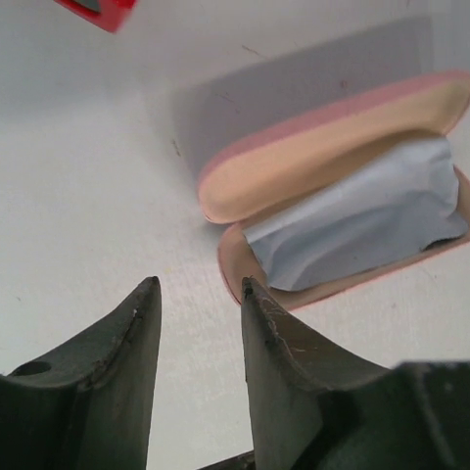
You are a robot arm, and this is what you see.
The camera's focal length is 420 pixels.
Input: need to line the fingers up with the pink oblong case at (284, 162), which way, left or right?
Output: Easy: right.
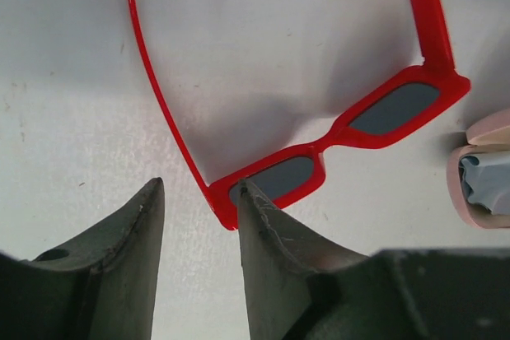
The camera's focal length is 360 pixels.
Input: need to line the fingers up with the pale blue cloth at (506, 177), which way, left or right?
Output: Easy: right.
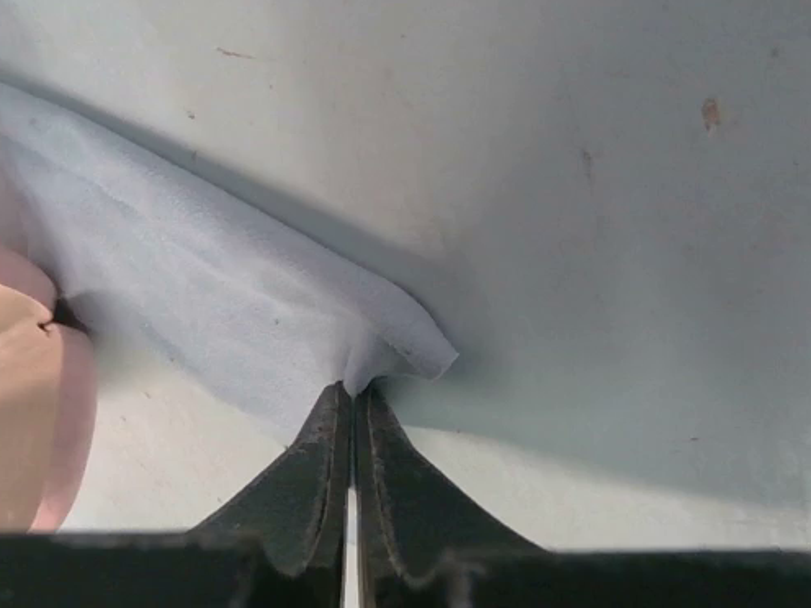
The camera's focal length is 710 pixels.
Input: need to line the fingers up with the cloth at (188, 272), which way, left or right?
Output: Easy: left.
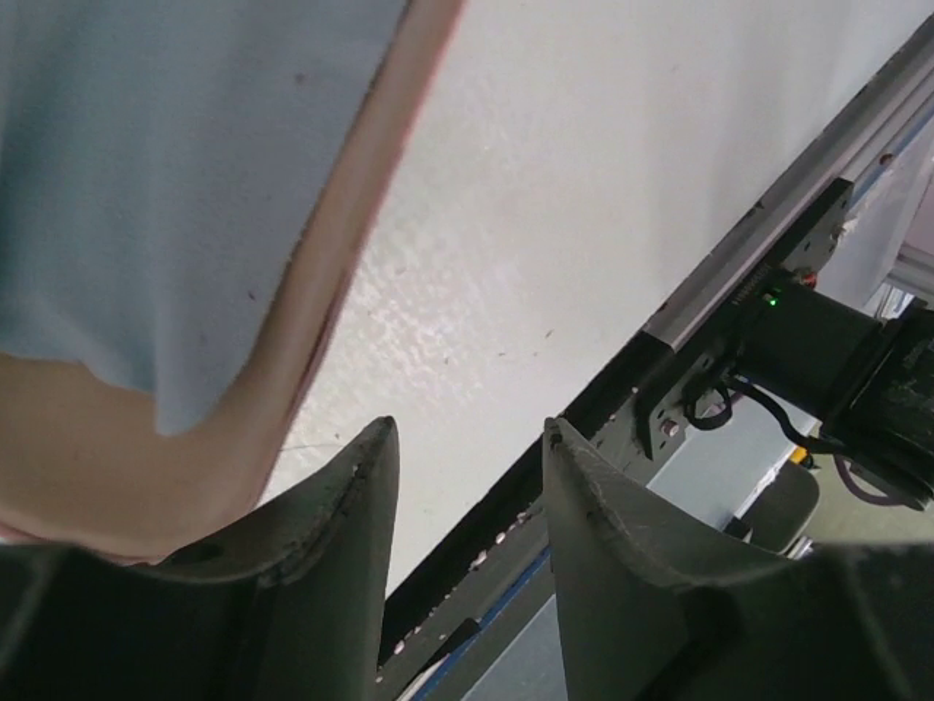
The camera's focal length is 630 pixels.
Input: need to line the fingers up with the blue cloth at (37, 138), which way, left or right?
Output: Easy: left.
